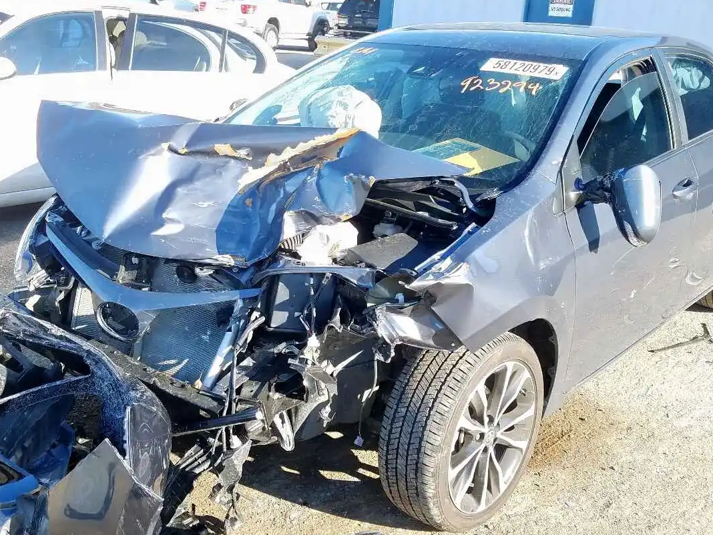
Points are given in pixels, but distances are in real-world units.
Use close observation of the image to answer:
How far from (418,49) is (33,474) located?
266 centimetres

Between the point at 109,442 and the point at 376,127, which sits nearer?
the point at 109,442

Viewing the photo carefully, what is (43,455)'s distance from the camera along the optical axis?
8.60 feet

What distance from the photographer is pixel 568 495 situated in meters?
3.39

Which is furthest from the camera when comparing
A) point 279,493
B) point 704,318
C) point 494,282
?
point 704,318

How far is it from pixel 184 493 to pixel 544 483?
1.61 m

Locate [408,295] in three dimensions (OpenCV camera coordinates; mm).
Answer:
(166, 90, 2640)

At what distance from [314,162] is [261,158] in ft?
0.72

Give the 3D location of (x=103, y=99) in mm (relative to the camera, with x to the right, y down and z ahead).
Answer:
(-1987, -1319, 6236)

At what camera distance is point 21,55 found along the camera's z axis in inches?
233

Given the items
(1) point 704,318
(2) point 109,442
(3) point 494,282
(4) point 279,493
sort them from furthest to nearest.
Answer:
(1) point 704,318 > (4) point 279,493 > (3) point 494,282 > (2) point 109,442

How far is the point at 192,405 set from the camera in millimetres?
2545

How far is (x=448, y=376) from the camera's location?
9.19 ft

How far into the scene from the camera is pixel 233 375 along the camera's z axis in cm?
257

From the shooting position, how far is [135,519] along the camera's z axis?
208cm

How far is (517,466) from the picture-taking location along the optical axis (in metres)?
3.20

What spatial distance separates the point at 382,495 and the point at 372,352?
0.81 meters

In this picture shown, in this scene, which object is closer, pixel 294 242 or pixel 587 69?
pixel 294 242

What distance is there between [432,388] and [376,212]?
0.71 m

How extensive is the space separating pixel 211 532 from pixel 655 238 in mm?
2212

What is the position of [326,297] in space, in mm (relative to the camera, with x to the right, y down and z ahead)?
(-101, 101, 2731)

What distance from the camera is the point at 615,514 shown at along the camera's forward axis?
329 centimetres

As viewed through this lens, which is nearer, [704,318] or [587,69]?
[587,69]
